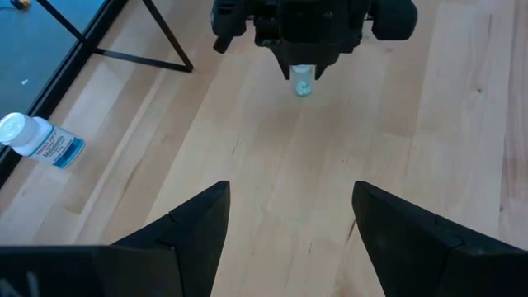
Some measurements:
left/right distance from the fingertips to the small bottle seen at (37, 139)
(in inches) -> 11.7 inches to the left
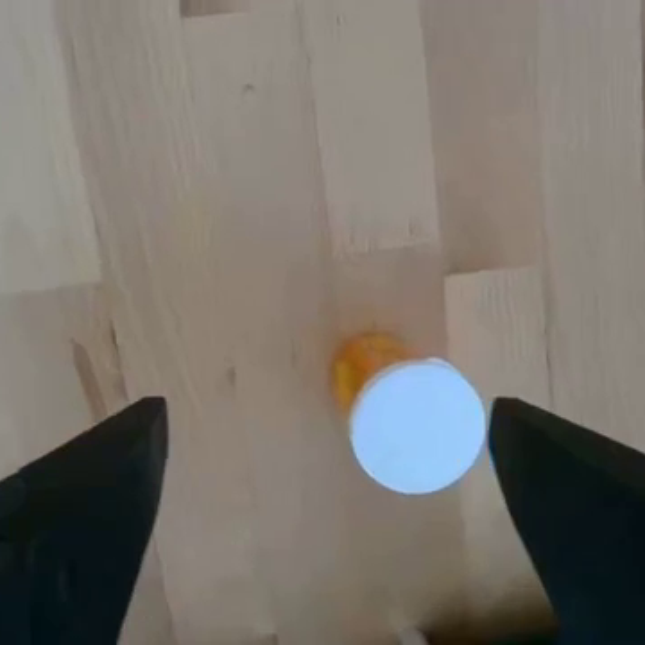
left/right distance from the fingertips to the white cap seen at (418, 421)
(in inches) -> 1.2 inches to the right
